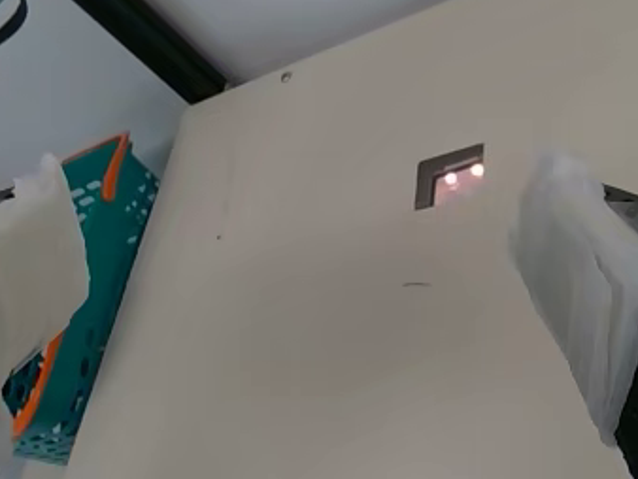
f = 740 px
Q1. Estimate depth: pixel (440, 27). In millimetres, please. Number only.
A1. 705

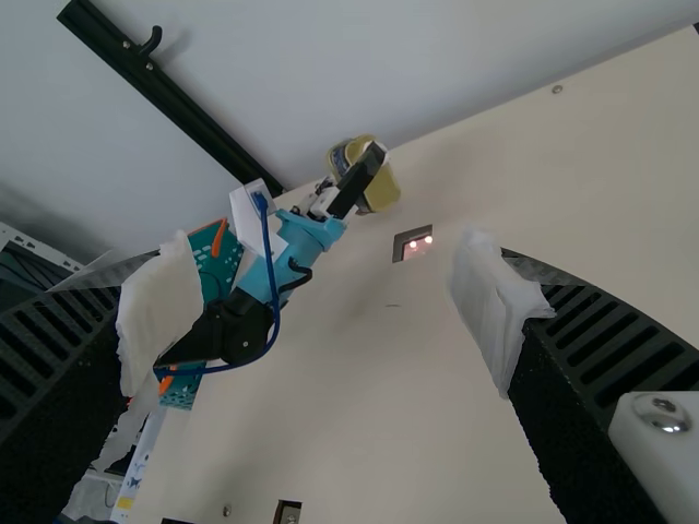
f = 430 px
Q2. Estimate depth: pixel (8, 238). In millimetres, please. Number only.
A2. 1080

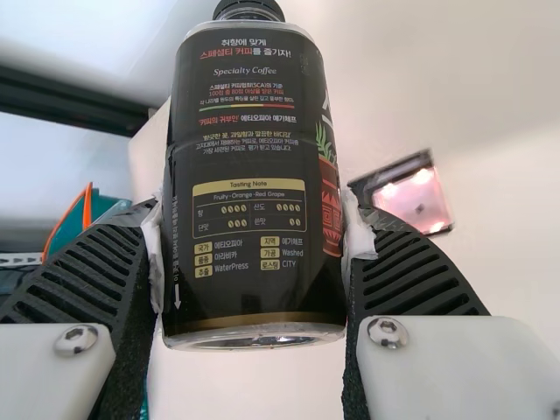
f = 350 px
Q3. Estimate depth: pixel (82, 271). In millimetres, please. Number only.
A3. 81

